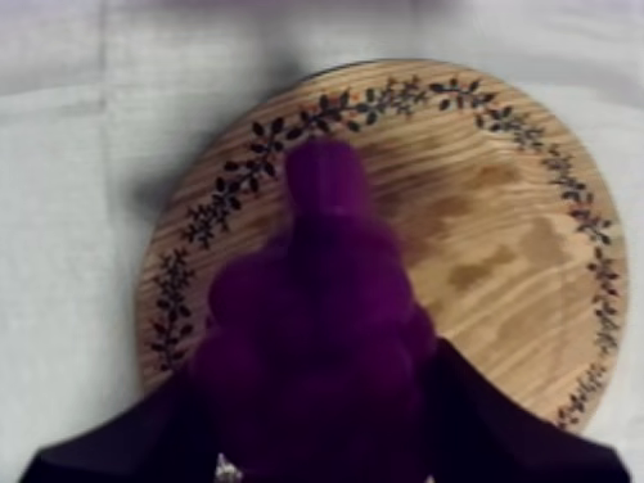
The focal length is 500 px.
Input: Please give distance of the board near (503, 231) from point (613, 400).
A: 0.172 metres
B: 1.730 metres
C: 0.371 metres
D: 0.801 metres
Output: A
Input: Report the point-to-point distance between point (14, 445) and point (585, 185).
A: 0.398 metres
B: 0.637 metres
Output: A
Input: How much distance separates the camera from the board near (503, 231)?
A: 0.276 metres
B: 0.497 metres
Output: A
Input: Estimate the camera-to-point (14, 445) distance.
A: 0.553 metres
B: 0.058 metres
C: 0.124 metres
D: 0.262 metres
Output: D
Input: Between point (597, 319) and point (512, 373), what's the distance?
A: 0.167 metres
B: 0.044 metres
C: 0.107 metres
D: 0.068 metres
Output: D
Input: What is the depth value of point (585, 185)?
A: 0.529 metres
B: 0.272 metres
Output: B
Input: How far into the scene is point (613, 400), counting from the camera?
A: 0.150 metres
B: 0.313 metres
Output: B
